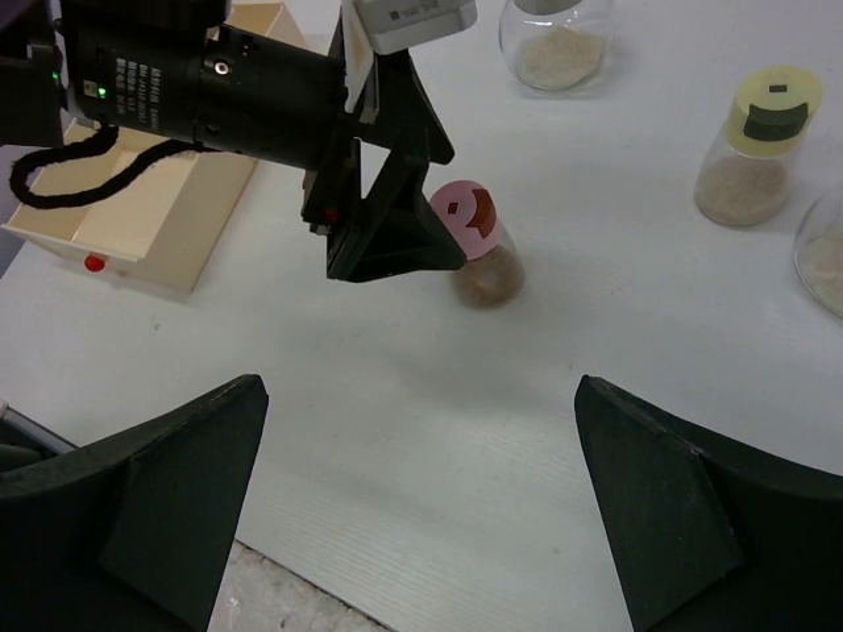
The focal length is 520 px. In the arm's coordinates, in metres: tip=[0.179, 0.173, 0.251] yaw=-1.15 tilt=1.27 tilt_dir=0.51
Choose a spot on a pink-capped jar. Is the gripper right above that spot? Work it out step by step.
Pink-capped jar: at (490, 279)
Where the gripper would land: (526, 475)
Offset right in the picture ≈ -0.012 m
Offset up in the picture ≈ 0.142 m
Picture right, in the arm's axes = (cos(yaw), sin(yaw)) = (cos(-1.15), sin(-1.15)) = (0.408, -0.913)
Picture up, in the arm's axes = (-sin(yaw), cos(yaw)) = (0.913, 0.408)
Move = offset right × picture right + offset up × picture up = -0.012 × (0.408, -0.913) + 0.142 × (0.913, 0.408) = (0.125, 0.069) m
Goal = tip + move = (0.179, 0.173) + (0.125, 0.069) = (0.304, 0.242) m
Length of the move = √(0.125² + 0.069²) = 0.143 m
Lined up (within 0.02 m)? 0.143 ≥ 0.02, so no
